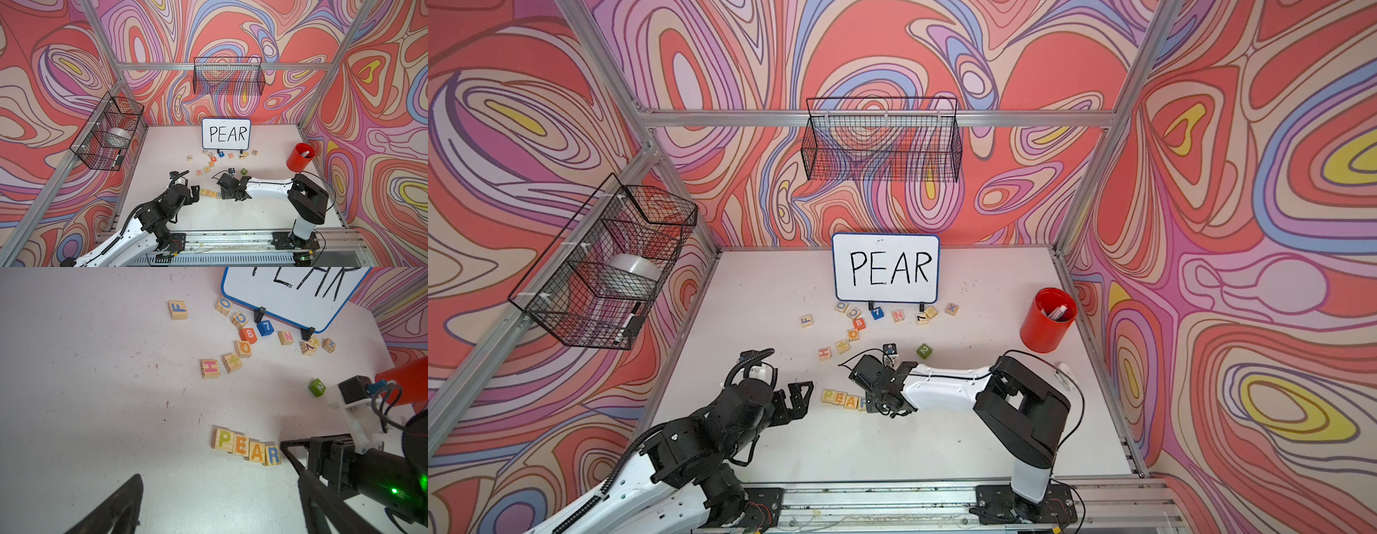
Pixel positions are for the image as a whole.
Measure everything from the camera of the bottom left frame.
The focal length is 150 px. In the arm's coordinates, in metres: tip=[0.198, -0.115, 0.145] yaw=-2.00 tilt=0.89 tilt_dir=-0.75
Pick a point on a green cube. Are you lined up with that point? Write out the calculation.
Green cube: at (317, 387)
Where the gripper would land if lowered vertically: (179, 470)
Offset right in the picture ≈ 0.297 m
Offset up in the picture ≈ 0.158 m
Picture right, in the arm's axes = (cos(yaw), sin(yaw)) = (cos(-2.00), sin(-2.00)) = (-0.416, -0.909)
Picture up, in the arm's axes = (-sin(yaw), cos(yaw)) = (0.909, -0.416)
Move = offset right × picture right + offset up × picture up = 0.297 × (-0.416, -0.909) + 0.158 × (0.909, -0.416) = (0.020, -0.336) m
Target = tip + move = (0.198, -0.115) + (0.020, -0.336) = (0.218, -0.451) m
Distance to move = √(0.020² + (-0.336)²) = 0.337 m
Lined up (within 0.02 m)? 0.337 ≥ 0.02, so no
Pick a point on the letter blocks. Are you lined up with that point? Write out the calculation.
Letter blocks: at (246, 447)
Where the gripper would land if lowered vertically: (179, 470)
Offset right in the picture ≈ 0.102 m
Offset up in the picture ≈ 0.030 m
Picture right, in the arm's axes = (cos(yaw), sin(yaw)) = (cos(-2.00), sin(-2.00)) = (-0.416, -0.909)
Picture up, in the arm's axes = (-sin(yaw), cos(yaw)) = (0.909, -0.416)
Move = offset right × picture right + offset up × picture up = 0.102 × (-0.416, -0.909) + 0.030 × (0.909, -0.416) = (-0.015, -0.105) m
Target = tip + move = (0.198, -0.115) + (-0.015, -0.105) = (0.183, -0.220) m
Distance to move = √((-0.015)² + (-0.105)²) = 0.106 m
Lined up (within 0.02 m)? 0.106 ≥ 0.02, so no
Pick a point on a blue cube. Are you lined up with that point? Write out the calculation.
Blue cube: at (265, 328)
Where the gripper would land if lowered vertically: (179, 470)
Offset right in the picture ≈ 0.169 m
Offset up in the picture ≈ 0.277 m
Picture right, in the arm's axes = (cos(yaw), sin(yaw)) = (cos(-2.00), sin(-2.00)) = (-0.416, -0.909)
Picture up, in the arm's axes = (-sin(yaw), cos(yaw)) = (0.909, -0.416)
Move = offset right × picture right + offset up × picture up = 0.169 × (-0.416, -0.909) + 0.277 × (0.909, -0.416) = (0.181, -0.269) m
Target = tip + move = (0.198, -0.115) + (0.181, -0.269) = (0.379, -0.384) m
Distance to move = √(0.181² + (-0.269)²) = 0.324 m
Lined up (within 0.02 m)? 0.324 ≥ 0.02, so no
